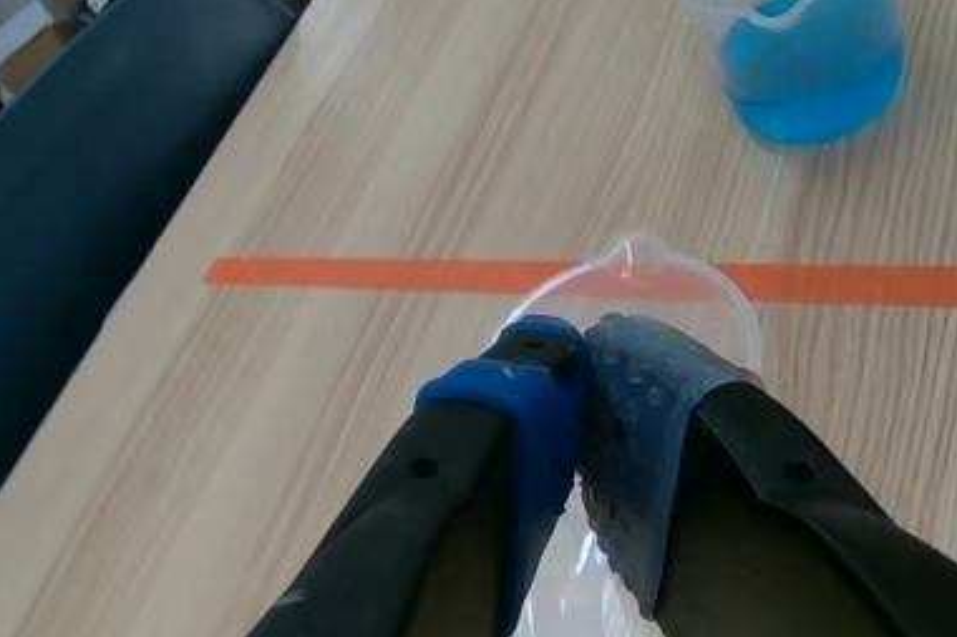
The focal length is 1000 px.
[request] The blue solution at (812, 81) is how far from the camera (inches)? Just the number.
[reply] 15.9
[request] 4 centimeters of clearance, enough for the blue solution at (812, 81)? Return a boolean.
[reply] false
